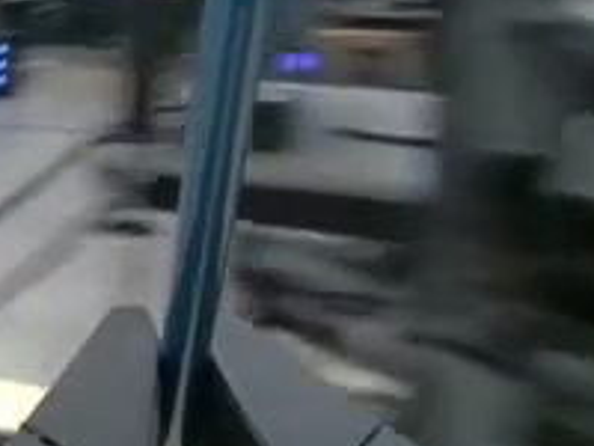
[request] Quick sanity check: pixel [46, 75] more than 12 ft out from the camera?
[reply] yes
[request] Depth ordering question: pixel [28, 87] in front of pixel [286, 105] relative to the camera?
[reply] no
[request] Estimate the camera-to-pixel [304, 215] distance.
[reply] approx. 3.1 ft
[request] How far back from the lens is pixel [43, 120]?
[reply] approx. 17.6 ft
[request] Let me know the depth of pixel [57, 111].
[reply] approx. 18.0 ft
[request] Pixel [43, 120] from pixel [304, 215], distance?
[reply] approx. 15.4 ft
